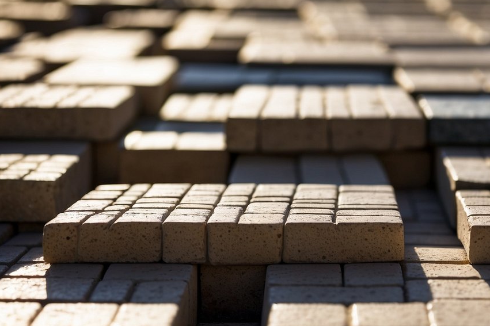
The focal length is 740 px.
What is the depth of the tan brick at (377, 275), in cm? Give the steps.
Edge pixels: (343, 274), (402, 274)
Real span ≈ 21.0 cm
Span in pixels = 402 - 343 = 59 px
Distance = focal length · real span / span in pixels = 740 · 21.0 / 59 = 263.4 cm
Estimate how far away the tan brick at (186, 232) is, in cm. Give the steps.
Edge pixels: (186, 208), (186, 263)
Real span ≈ 19.6 cm
Span in pixels = 263 - 208 = 55 px
Distance = focal length · real span / span in pixels = 740 · 19.6 / 55 = 263.7 cm
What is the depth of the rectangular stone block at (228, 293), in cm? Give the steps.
Edge pixels: (198, 292), (264, 292)
Real span ≈ 24.5 cm
Span in pixels = 264 - 198 = 66 px
Distance = focal length · real span / span in pixels = 740 · 24.5 / 66 = 274.7 cm
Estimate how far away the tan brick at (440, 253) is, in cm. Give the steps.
Edge pixels: (405, 253), (466, 255)
Real span ≈ 23.9 cm
Span in pixels = √((466 - 405)² + (255 - 253)²) = 61 px
Distance = focal length · real span / span in pixels = 740 · 23.9 / 61 = 289.9 cm
